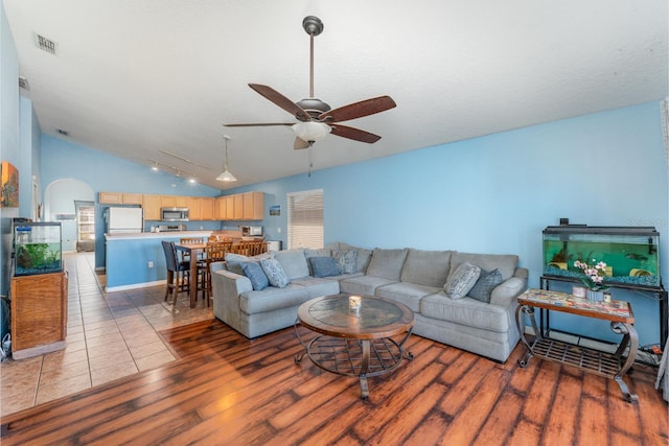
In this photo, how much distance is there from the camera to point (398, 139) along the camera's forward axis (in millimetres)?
4012

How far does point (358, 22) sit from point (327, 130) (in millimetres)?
839

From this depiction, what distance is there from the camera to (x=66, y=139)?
6.77m

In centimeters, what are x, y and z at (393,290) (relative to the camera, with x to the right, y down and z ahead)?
(74, 85, 348)

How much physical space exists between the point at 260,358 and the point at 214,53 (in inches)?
118

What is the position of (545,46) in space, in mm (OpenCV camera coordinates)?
(1586, -1330, 2084)

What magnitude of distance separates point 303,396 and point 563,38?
128 inches

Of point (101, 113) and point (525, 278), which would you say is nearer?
point (525, 278)

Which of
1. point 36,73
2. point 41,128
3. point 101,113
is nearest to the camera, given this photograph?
point 36,73

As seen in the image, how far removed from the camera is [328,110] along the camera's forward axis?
198 cm

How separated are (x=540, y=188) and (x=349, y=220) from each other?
2994 mm

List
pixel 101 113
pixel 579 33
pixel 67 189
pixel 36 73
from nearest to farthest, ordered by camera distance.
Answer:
pixel 579 33
pixel 36 73
pixel 101 113
pixel 67 189

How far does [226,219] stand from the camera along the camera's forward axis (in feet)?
27.9

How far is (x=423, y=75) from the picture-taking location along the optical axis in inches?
101

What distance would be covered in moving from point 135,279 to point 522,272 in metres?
6.48

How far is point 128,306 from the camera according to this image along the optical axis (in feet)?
14.0

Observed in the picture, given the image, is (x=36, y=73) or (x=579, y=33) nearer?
(x=579, y=33)

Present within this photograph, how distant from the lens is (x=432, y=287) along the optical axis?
3.64 meters

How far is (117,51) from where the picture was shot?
9.43ft

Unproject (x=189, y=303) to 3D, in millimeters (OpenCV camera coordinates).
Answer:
(-2295, 1276, 4387)

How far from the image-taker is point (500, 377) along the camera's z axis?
2.39m

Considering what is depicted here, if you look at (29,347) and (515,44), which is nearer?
(515,44)

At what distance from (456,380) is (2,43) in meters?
4.98
